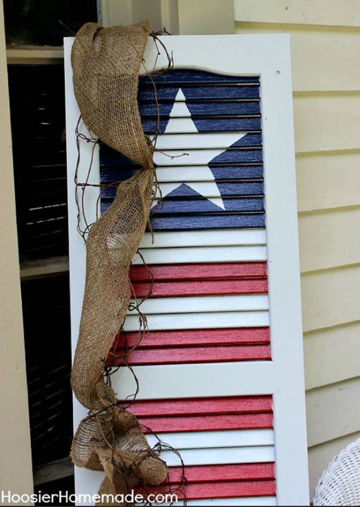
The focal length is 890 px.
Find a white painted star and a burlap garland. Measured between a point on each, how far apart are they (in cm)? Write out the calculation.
White painted star: at (193, 152), depth ≈ 162.5 cm
Burlap garland: at (111, 253), depth ≈ 149.8 cm
Difference in the image plane ≈ 23.1 cm
Depth difference = 162.5 - 149.8 = 12.7 cm
Total distance = √(difference in the image plane² + depth difference²) = √(23.1² + 12.7²) = 26.4 cm
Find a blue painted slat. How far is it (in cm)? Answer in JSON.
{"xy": [216, 171], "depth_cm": 163.2}
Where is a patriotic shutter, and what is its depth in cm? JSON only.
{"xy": [216, 271], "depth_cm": 163.1}
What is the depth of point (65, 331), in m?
1.822
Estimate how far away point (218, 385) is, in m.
1.614
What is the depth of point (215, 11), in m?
1.703
